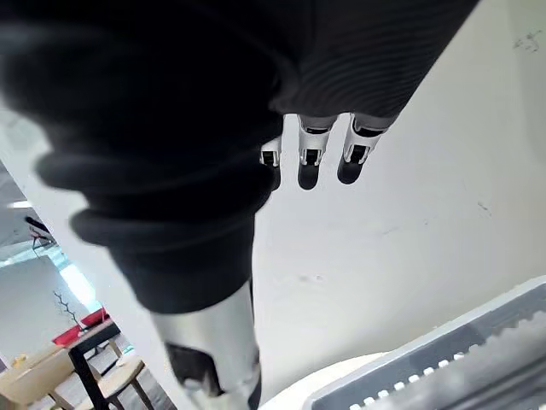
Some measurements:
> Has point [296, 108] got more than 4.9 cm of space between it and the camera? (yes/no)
yes
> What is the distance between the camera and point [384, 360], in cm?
roughly 21.9 cm
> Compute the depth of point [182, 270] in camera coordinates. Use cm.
roughly 6.3 cm
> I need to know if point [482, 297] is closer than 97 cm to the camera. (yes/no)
yes
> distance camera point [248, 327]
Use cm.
roughly 8.8 cm
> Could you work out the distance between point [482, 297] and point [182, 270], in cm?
roughly 63.0 cm
